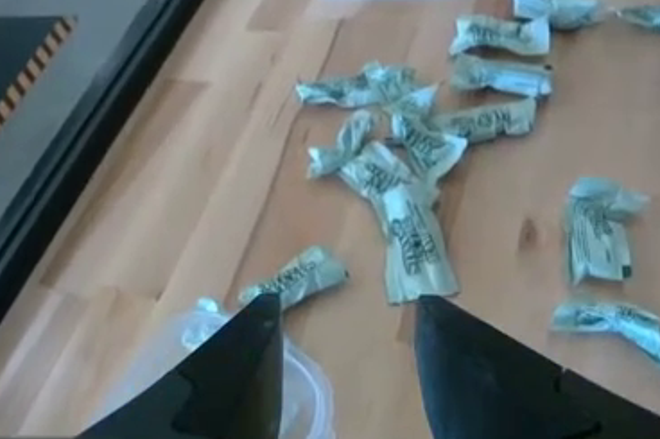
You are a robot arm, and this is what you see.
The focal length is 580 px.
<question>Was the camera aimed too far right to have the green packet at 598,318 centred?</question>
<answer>No.</answer>
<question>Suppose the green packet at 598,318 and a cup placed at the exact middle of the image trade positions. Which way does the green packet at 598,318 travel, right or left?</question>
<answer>Left.</answer>
